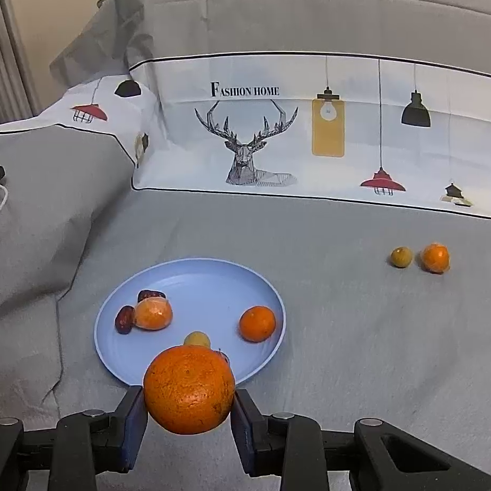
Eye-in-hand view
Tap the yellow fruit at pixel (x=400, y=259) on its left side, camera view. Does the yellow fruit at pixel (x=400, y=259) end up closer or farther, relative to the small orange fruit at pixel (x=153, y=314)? farther
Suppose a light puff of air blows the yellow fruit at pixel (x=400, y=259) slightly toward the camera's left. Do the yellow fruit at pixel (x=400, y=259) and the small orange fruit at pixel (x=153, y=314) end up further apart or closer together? closer together
